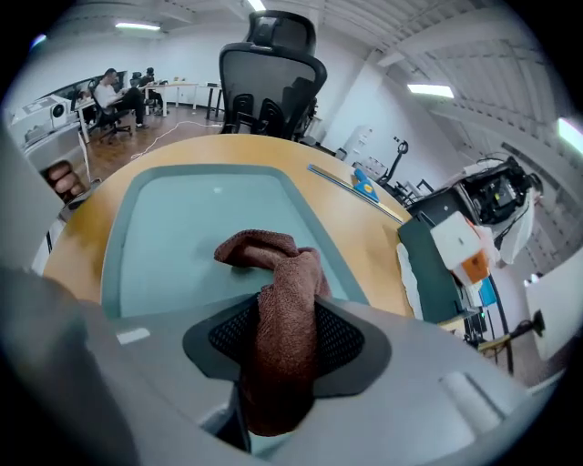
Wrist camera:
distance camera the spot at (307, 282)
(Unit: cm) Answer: The depth is 9 centimetres.
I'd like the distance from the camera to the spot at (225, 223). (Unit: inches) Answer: It's about 6 inches away.
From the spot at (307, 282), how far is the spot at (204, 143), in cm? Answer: My estimate is 34 centimetres.
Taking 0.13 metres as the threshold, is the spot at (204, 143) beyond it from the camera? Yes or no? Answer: yes
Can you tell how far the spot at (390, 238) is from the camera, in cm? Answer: Estimated at 28 centimetres.
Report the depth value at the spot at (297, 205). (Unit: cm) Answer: That's 21 centimetres.
